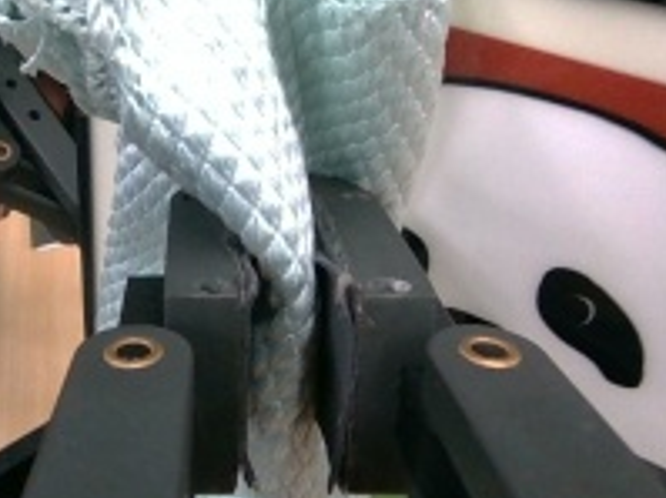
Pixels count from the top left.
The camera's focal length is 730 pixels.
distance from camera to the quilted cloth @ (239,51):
7.8cm
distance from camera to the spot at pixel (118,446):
5.6cm
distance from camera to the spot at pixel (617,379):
10.9cm
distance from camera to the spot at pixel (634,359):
10.6cm
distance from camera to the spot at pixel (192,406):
6.1cm
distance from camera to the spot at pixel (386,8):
7.9cm
